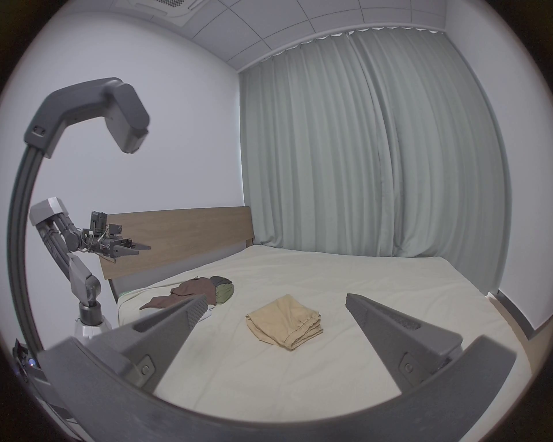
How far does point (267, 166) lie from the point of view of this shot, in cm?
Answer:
Estimated at 159.7 cm.
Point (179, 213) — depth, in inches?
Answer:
It's 41.7 in away.
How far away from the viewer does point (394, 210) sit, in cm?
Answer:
I'd estimate 102.6 cm.
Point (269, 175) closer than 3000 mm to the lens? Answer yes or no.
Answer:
yes
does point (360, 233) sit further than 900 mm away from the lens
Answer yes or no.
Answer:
yes
